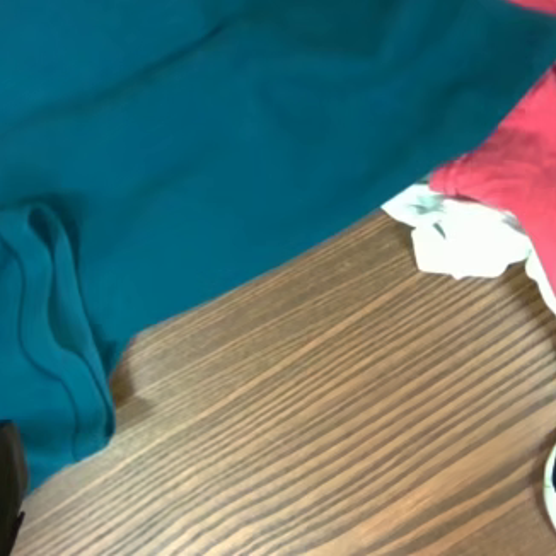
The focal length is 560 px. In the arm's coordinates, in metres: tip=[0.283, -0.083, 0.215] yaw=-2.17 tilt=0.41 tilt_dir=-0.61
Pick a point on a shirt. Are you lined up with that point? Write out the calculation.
Shirt: at (104, 166)
Where the gripper would land: (301, 300)
Gap right in the picture ~ -0.114 m
Gap up in the picture ~ 0.077 m
Picture right, in the arm's axes = (cos(yaw), sin(yaw)) = (cos(-2.17), sin(-2.17)) = (-0.564, -0.826)
Picture up, in the arm's axes = (-sin(yaw), cos(yaw)) = (0.826, -0.564)
Move = gap right * picture right + gap up * picture up = -0.114 * (-0.564, -0.826) + 0.077 * (0.826, -0.564) = (0.128, 0.051) m
New position = tip + move = (0.283, -0.083) + (0.128, 0.051) = (0.411, -0.032) m
Distance to move = sqrt(0.128**2 + 0.051**2) = 0.138 m
Lined up (within 0.02 m)? 0.138 >= 0.02, so no
